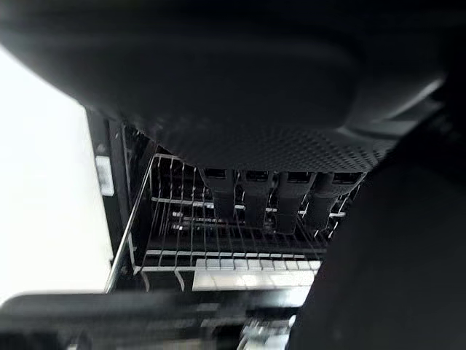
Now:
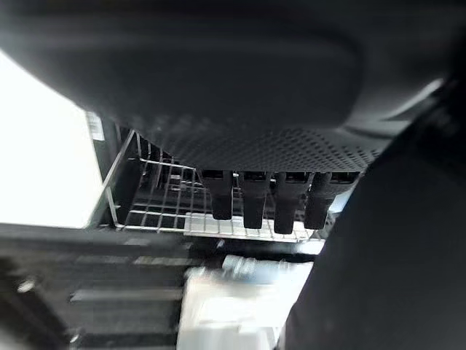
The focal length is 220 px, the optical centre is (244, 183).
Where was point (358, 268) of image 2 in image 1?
on the gripper
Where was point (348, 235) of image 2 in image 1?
on the gripper
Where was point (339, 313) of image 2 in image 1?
on the gripper
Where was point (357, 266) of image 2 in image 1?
on the gripper
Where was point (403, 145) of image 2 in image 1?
on the gripper
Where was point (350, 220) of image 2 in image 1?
on the gripper
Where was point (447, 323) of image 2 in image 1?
on the gripper
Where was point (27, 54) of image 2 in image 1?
on the gripper
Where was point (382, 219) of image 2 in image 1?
on the gripper
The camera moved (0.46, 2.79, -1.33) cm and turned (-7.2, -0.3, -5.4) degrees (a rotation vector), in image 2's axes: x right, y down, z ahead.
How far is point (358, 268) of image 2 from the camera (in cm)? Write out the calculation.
Match in image 1: it moves with the camera, so can't triangulate
Estimated depth ≈ 6.7 cm
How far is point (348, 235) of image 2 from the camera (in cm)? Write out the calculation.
Match in image 1: it moves with the camera, so can't triangulate
Estimated depth ≈ 7.4 cm
